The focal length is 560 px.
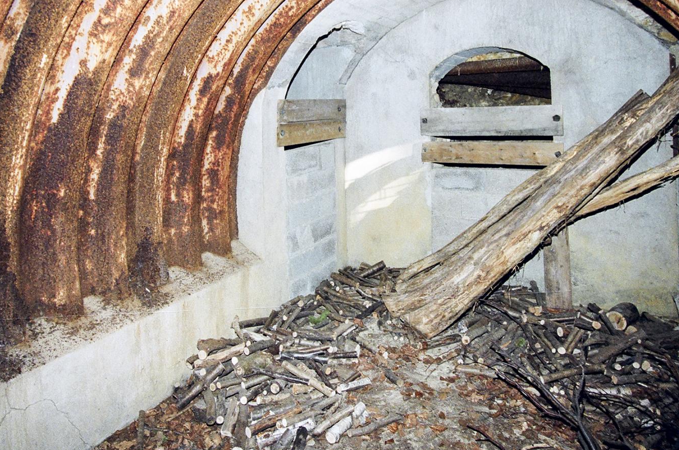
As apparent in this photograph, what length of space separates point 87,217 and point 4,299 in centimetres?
110

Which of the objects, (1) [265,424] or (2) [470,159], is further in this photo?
(2) [470,159]

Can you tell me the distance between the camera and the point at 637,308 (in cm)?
776

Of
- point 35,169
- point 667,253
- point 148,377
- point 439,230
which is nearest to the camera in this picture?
point 35,169

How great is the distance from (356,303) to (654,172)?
4.20 m

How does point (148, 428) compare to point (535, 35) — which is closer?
point (148, 428)

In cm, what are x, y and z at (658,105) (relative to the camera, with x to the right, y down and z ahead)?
(355, -133, 618)

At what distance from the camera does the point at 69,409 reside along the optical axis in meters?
5.06

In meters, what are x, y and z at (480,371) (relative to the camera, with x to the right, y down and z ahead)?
(1.64, 1.70, 6.59)

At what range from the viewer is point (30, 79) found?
4376 mm

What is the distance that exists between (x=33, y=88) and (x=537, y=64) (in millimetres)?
7892

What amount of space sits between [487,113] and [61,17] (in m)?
5.93

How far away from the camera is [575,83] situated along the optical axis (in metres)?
7.67

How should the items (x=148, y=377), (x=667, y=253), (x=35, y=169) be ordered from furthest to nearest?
(x=667, y=253), (x=148, y=377), (x=35, y=169)

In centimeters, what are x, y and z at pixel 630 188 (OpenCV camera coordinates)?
(350, -44, 672)

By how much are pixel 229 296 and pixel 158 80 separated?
2799 millimetres

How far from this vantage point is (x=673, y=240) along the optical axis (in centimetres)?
748

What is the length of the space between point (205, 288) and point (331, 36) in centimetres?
412

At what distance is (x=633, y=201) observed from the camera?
7599mm

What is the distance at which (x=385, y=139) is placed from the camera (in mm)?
9110

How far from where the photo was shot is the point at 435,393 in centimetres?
622

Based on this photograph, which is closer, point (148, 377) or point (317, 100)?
point (148, 377)

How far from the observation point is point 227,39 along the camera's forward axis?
6.10m
